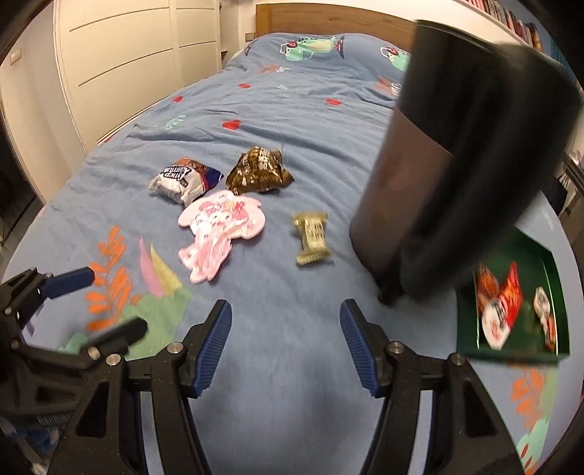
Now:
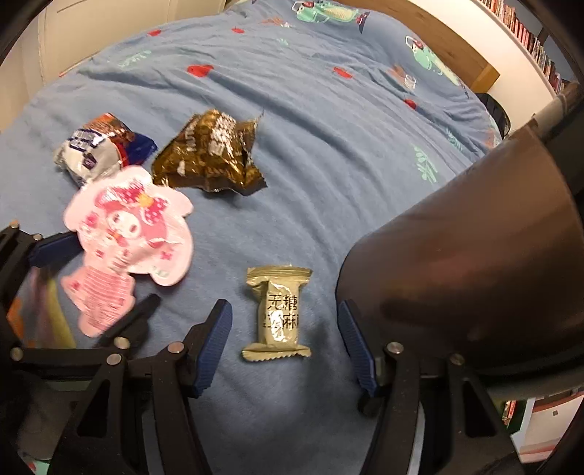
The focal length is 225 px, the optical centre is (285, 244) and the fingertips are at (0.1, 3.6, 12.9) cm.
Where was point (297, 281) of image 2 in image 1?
[320, 219]
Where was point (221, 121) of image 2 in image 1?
[261, 152]
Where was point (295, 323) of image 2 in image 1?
[322, 237]
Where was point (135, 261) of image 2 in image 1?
[231, 232]
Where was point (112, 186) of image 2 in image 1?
[209, 200]
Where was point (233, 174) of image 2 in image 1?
[275, 177]
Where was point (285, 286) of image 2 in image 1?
[314, 220]
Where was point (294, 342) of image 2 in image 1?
[323, 246]
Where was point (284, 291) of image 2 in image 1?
[313, 222]
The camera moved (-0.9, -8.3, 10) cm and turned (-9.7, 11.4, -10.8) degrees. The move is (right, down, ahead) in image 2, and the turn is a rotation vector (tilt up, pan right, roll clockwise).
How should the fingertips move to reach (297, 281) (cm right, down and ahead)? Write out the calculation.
Match in image 1: (320, 219)
Lens distortion: small
Corrected for the turn = (320, 219) rotated by (9.7, -11.4, 10.8) degrees = (283, 183)
Parallax in y = 183 - 281 = -98 px
Pixels from centre = 183 - 244 = -61 px
Depth = (focal length * move down - pixels from centre * move ahead) / parallax = (225 * (-8.3) - (-61) * 10) / (-98) = (-1867.5 - (-610)) / (-98) = -1257.5 / (-98) = 12.8 cm
Right of the camera = (x - centre x) * depth / focal length = (297 - 285) * 12.8 / 225 = 0.7 cm
Down from the camera = (y - centre y) * depth / focal length = (281 - 244) * 12.8 / 225 = 2.1 cm
From the fingertips = (right, down, depth) - fingertips = (0.7, 2.1, 12.8) - (0.1, 3.6, 12.9) = (0.6, -1.5, -0.1) cm
Would the fingertips close on that exact spot? maybe
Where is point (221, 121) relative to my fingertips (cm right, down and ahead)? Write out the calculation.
Match in image 1: (261, 152)
Lens distortion: too large to triangulate
Depth by eye ≈ 13.6 cm
Right of the camera ≈ -4.5 cm
Down from the camera ≈ -8.6 cm
From the fingertips = (right, down, depth) - fingertips = (-4.5, -8.6, 13.6) - (0.1, 3.6, 12.9) = (-4.6, -12.2, 0.7) cm
Would the fingertips close on that exact spot? no
